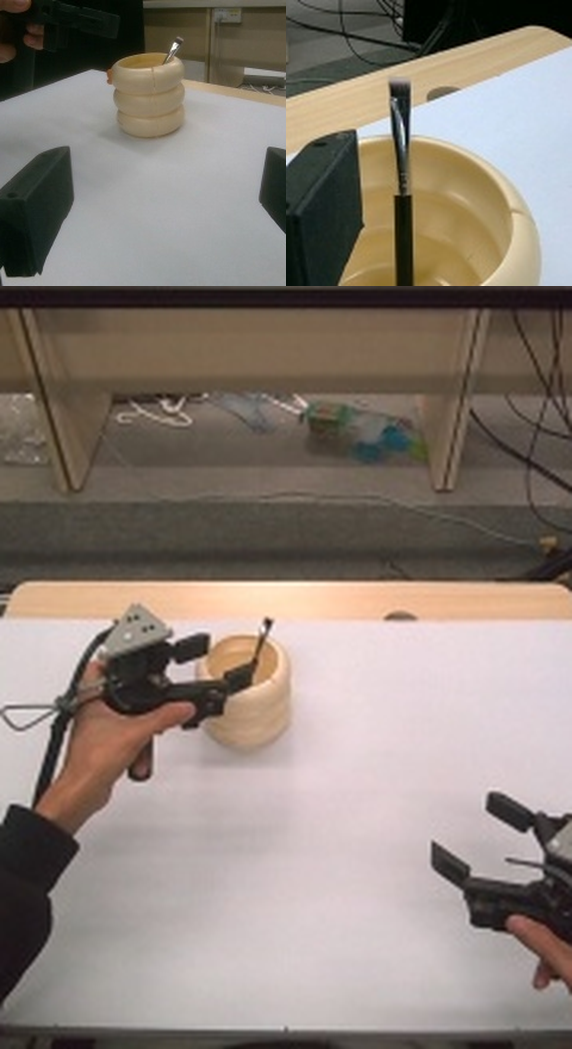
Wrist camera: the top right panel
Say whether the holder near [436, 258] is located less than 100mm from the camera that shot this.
no
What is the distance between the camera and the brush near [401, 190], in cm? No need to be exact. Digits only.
17
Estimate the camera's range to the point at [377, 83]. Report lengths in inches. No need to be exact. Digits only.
18
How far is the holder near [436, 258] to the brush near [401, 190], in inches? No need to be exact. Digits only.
3
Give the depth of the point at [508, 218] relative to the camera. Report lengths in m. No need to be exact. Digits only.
0.17
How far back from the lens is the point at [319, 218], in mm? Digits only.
77
